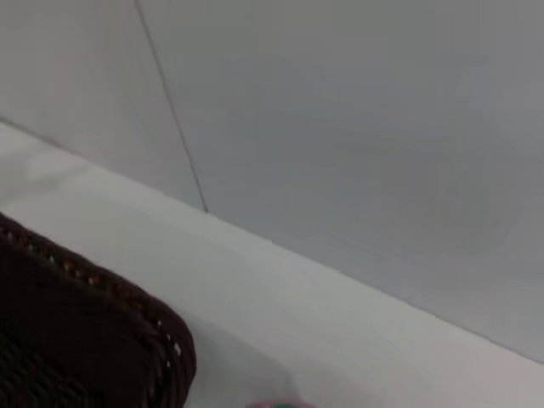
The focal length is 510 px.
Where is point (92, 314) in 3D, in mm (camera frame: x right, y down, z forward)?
(-98, 58, 274)

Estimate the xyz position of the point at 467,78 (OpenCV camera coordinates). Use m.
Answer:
(0.078, -0.052, 0.213)

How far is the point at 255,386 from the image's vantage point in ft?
1.04

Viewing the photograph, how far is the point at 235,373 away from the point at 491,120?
0.21 meters

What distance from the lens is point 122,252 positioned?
1.401 feet

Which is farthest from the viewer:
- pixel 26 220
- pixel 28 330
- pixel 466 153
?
pixel 26 220

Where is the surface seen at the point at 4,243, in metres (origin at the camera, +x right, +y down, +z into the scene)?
(-0.159, 0.022, 0.303)

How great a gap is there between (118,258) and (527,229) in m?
0.31

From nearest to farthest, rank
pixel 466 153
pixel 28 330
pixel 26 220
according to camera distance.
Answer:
pixel 466 153, pixel 28 330, pixel 26 220

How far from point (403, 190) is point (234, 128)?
124 mm

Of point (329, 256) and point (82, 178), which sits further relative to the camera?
point (82, 178)

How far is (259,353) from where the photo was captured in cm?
33.4

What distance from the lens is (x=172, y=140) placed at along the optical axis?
408 mm

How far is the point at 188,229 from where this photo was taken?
0.44m

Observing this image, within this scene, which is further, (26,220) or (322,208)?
(26,220)

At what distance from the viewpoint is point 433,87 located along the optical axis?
0.740 ft

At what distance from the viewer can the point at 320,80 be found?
265 mm

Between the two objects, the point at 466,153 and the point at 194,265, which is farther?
the point at 194,265

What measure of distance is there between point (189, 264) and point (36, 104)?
0.27 metres

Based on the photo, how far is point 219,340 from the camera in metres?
0.35

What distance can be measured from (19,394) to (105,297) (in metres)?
0.13

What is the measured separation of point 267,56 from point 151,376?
17.1 centimetres

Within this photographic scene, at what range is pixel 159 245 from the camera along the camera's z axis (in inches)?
16.83
